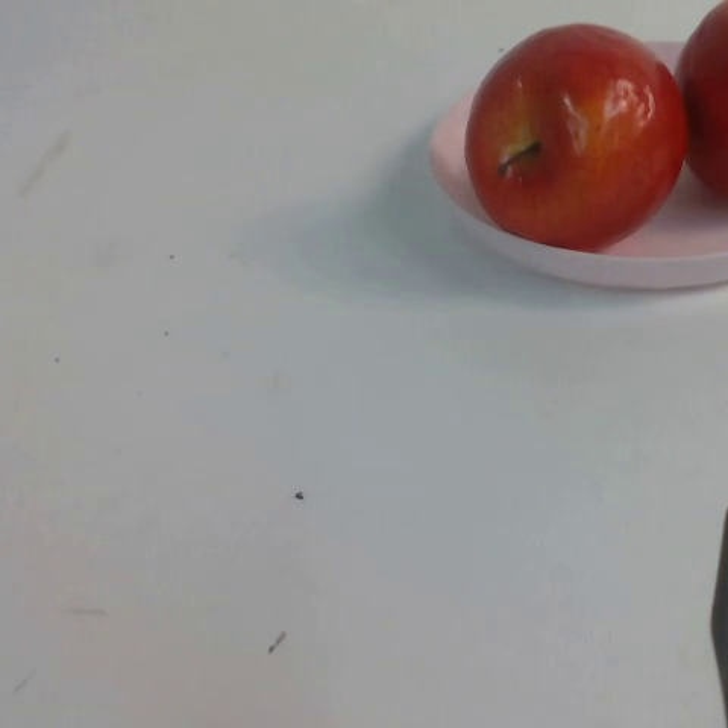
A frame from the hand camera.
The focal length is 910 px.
would the apple at 578,135 be more than 5 in across
Reply YES or NO.
NO
What is the distance between the camera and the apple at 578,135, in inches? Roughly is fine.
12 in
